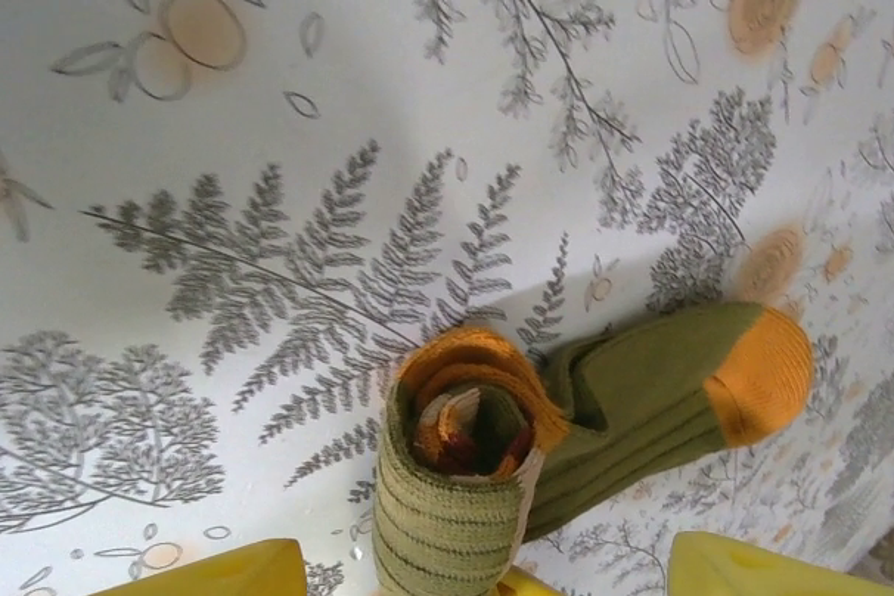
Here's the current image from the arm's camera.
[request] For alignment with the olive green knitted sock at pixel [620, 399], is a left correction of the hand required?
[A] Yes [B] No
[reply] [B]
[request] What is the depth gap between the gripper fingertips and the olive green knitted sock at pixel [620, 399], along the approach direction only?
[A] 15cm [B] 10cm [C] 7cm [D] 5cm
[reply] [B]
